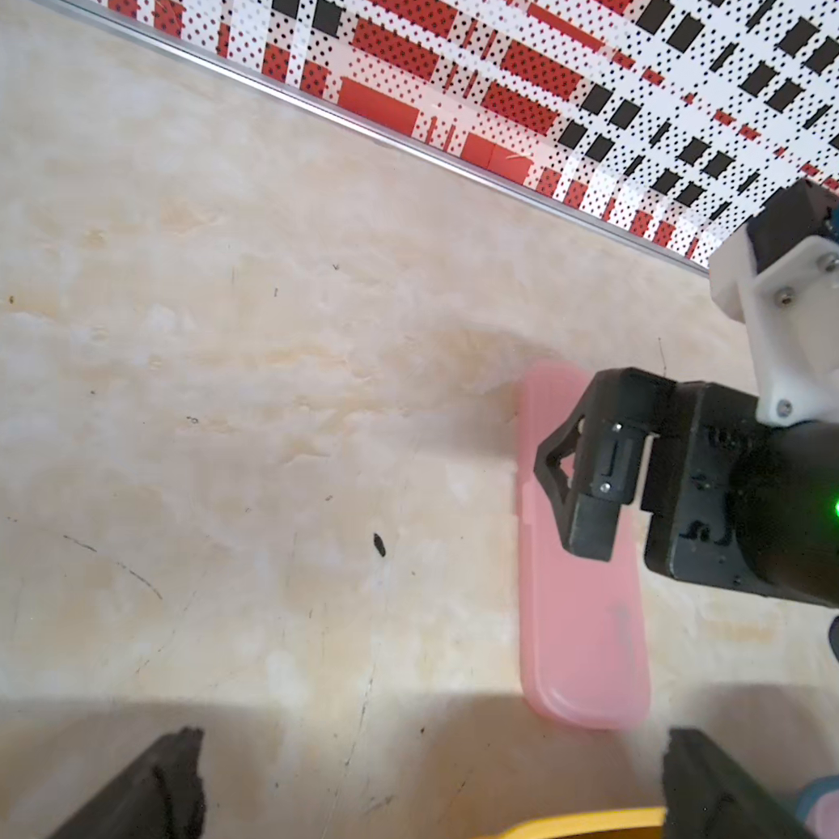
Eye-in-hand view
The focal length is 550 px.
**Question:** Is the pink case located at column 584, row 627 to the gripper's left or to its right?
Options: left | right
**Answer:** right

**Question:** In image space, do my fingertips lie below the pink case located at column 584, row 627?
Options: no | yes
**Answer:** yes

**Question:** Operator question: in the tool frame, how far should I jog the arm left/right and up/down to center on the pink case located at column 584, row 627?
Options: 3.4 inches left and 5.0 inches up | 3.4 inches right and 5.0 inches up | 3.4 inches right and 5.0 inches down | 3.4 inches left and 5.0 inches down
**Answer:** 3.4 inches right and 5.0 inches down

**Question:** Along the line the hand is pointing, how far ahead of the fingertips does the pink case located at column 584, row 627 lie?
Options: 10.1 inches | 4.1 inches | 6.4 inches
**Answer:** 6.4 inches

